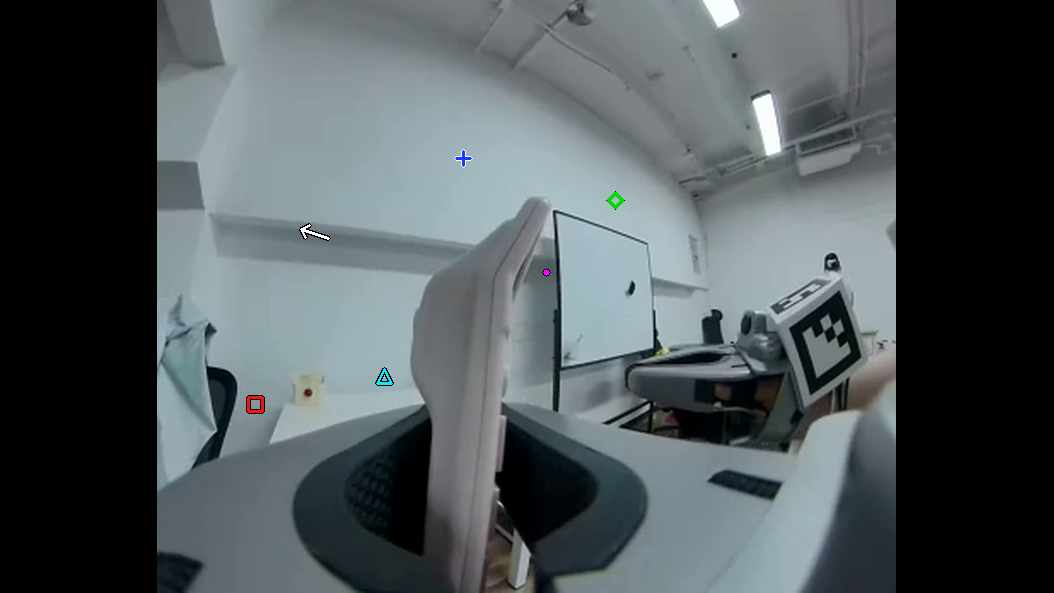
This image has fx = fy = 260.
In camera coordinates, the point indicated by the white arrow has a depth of 2.8 ft.
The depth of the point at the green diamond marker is 7.6 ft.
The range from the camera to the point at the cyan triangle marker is 3.6 ft.
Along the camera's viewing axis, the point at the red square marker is 2.3 ft out.
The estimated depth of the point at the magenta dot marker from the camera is 6.0 ft.
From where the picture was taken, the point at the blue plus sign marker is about 4.3 ft away.
